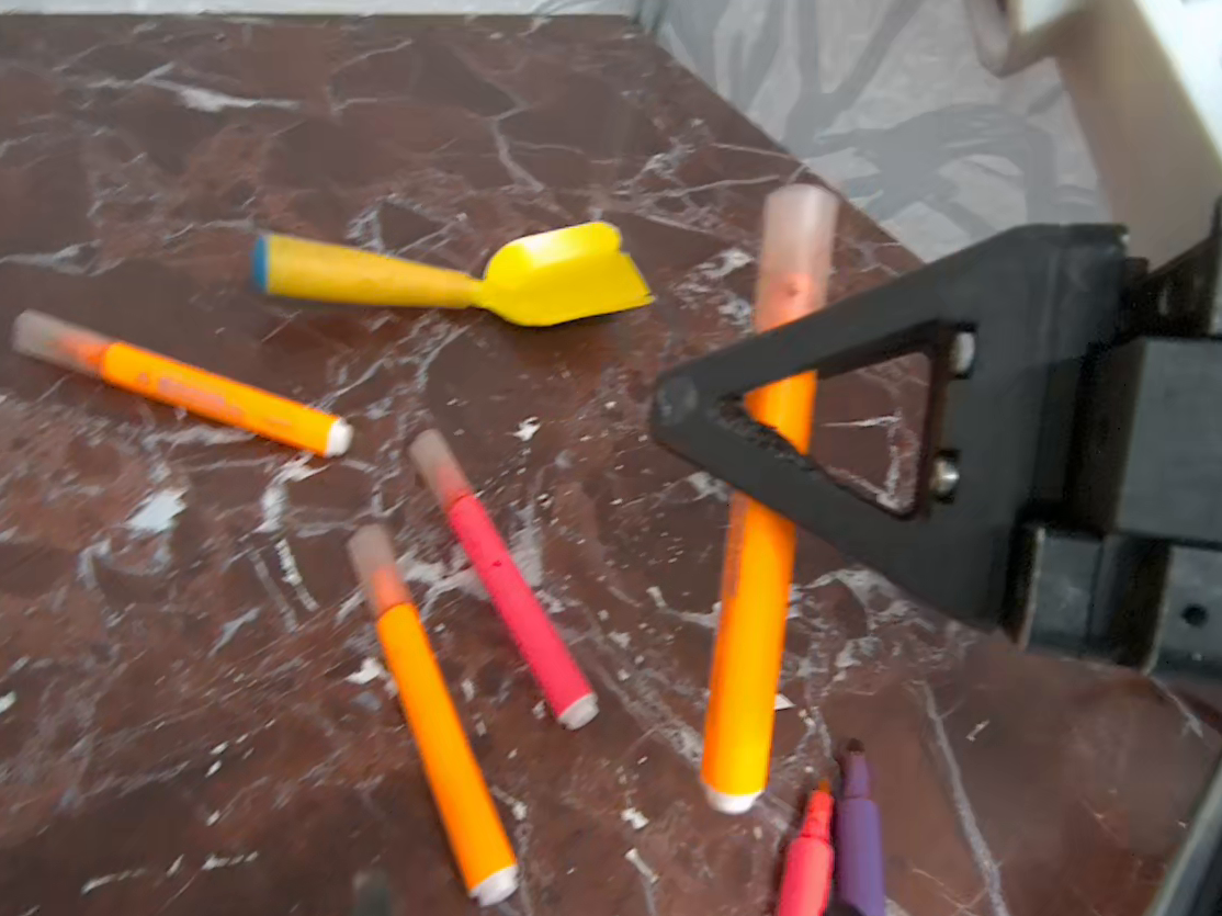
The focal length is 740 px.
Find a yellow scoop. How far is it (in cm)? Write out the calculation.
Location: (462, 280)
Edges: (260, 286), (638, 271)
Span in the image = √((638 - 260)² + (286 - 271)²) = 378 px
True span ≈ 20.2 cm
Distance from the camera = focal length · true span / span in the image = 740 · 20.2 / 378 = 39.5 cm
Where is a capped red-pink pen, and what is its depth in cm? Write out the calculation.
Location: (513, 590)
Edges: (417, 436), (585, 722)
Span in the image = √((585 - 417)² + (722 - 436)²) = 332 px
True span ≈ 13.5 cm
Distance from the camera = focal length · true span / span in the image = 740 · 13.5 / 332 = 30.1 cm
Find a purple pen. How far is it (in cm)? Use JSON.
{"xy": [862, 839], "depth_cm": 26.5}
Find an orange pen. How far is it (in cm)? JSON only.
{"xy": [747, 656], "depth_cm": 16.2}
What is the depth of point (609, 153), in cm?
54.9
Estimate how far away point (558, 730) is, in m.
0.27
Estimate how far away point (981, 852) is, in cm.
29.1
